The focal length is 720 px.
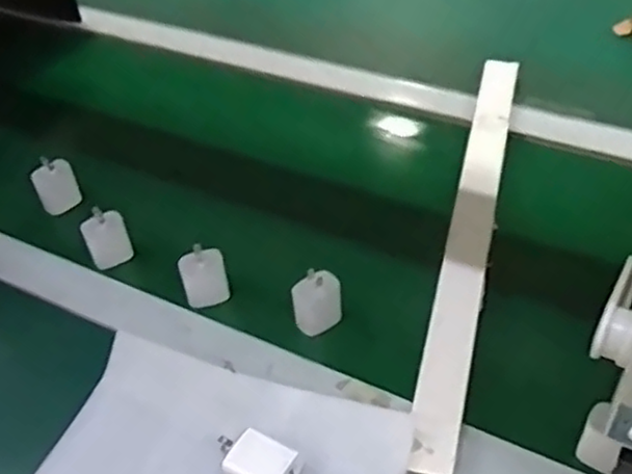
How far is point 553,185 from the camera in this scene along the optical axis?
824 mm

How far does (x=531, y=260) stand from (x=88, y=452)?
20.89 inches

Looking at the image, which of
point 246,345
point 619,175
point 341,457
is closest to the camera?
point 341,457

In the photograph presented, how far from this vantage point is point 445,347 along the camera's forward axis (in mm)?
600

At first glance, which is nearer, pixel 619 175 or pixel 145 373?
pixel 145 373

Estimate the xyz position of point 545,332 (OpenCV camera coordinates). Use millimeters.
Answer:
(230, 97, 729)

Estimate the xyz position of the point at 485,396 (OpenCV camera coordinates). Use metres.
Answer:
(0.167, 0.158, 0.709)

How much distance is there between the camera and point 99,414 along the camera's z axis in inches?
22.43

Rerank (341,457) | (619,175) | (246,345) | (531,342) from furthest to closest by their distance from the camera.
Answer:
(619,175) > (531,342) > (246,345) > (341,457)

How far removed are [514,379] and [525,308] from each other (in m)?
0.079

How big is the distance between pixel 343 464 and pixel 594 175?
1.517ft

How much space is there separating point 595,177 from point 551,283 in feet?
0.410

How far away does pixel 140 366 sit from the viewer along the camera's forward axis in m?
0.590

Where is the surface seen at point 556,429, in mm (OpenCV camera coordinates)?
(229, 185, 684)

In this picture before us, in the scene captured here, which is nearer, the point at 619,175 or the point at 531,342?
the point at 531,342

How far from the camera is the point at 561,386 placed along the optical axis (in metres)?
0.698

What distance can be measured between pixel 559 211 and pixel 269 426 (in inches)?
17.54

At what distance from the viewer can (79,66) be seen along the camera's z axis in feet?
3.530

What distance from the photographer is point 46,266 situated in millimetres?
733

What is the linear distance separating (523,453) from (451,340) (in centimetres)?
10.6

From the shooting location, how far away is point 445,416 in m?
0.557

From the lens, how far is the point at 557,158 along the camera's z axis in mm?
821

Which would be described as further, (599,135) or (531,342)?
(599,135)
